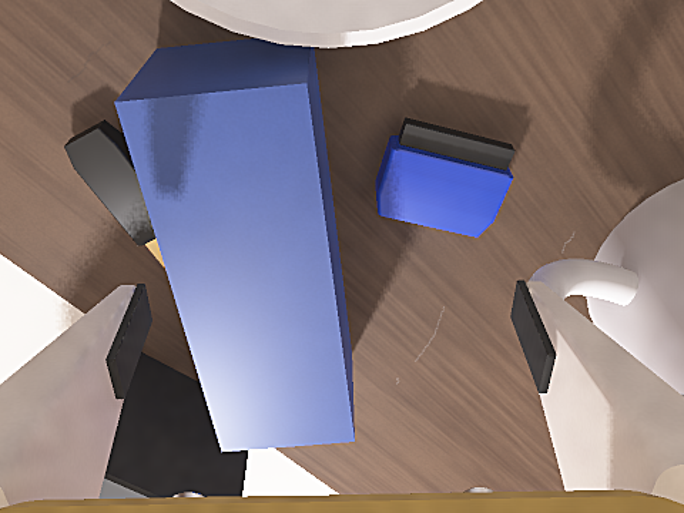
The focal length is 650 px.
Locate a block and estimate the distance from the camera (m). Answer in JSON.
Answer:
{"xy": [248, 234], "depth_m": 0.151}

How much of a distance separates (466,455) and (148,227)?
149mm

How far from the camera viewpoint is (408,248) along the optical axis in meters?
0.198

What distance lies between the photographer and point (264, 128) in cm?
13.7

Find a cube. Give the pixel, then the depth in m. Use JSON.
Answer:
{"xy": [168, 441], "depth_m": 0.202}

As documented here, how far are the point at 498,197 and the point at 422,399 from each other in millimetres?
89

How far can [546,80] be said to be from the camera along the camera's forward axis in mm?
170

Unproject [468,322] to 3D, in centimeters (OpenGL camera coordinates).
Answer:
(4.2, -2.2, -21.5)

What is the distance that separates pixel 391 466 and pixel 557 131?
145mm

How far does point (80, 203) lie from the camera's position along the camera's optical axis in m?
0.189

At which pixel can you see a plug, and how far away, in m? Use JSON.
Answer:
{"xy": [443, 178], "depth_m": 0.174}

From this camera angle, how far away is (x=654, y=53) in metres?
0.166

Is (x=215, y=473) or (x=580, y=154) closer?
(x=580, y=154)

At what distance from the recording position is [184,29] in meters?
0.162

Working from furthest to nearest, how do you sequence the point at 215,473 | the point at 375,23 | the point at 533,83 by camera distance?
the point at 215,473 > the point at 533,83 > the point at 375,23

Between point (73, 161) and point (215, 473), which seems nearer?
point (73, 161)

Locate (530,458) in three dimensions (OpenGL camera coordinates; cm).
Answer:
(7.3, -7.8, -25.3)

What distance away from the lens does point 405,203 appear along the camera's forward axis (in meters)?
0.178

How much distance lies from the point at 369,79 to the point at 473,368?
0.109 meters

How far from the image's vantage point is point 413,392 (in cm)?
23.2
